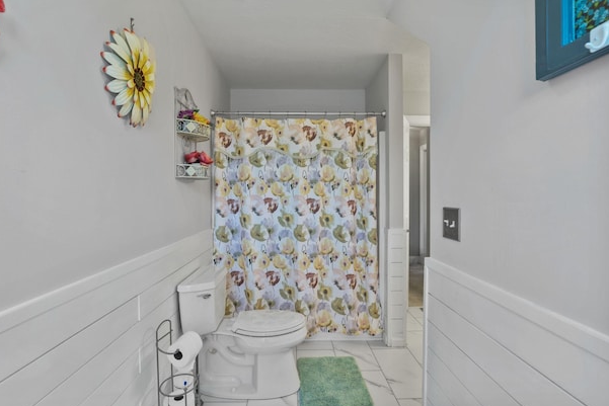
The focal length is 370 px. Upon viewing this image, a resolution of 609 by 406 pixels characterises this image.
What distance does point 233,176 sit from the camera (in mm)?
2834

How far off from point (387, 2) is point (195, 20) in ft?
3.85

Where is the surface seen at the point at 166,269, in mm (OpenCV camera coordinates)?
(-677, 328, 1785)

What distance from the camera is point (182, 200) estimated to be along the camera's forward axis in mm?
2103

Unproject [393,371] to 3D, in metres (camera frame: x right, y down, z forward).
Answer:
(0.63, 1.19, 2.61)

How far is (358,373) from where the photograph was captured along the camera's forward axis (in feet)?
8.37

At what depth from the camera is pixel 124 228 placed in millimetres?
1356

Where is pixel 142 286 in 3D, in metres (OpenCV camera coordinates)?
(-0.67, 0.34, 1.49)

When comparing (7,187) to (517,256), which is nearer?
(7,187)

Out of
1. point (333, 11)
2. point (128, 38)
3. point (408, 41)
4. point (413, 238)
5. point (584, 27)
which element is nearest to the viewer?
point (584, 27)

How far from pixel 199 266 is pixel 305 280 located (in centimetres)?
89

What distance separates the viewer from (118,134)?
4.27 feet

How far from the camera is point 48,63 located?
93cm

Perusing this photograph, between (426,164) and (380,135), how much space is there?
3.21 metres

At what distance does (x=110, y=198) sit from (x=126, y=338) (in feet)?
1.73

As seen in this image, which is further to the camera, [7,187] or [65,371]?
[65,371]

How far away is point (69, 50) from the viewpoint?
3.33ft

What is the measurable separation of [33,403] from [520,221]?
4.27 feet

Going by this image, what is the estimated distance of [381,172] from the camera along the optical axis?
9.93ft

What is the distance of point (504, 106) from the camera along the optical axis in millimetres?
1038

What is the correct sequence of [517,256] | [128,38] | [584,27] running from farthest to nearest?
[128,38] > [517,256] > [584,27]

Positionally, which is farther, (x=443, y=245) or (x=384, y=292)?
(x=384, y=292)

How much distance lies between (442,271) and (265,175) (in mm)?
1681
